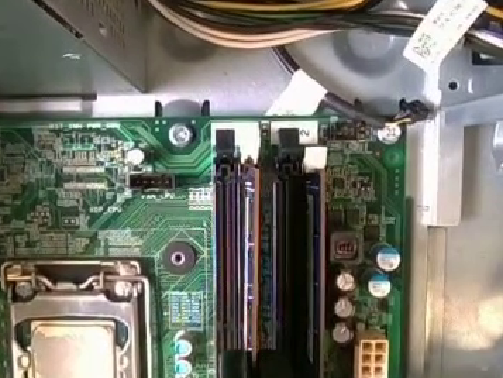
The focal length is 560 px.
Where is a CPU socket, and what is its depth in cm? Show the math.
Position in the image: (79, 313)
Edges: (11, 351), (150, 338)
Size in the image = √((150 - 11)² + (351 - 338)²) = 140 px
Actual size ≈ 5.1 cm
Distance from the camera = focal length · actual size / size in the image = 560 · 5.1 / 140 = 20.4 cm
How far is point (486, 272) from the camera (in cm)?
21.5
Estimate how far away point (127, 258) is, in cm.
19.9
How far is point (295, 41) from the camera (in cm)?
19.8
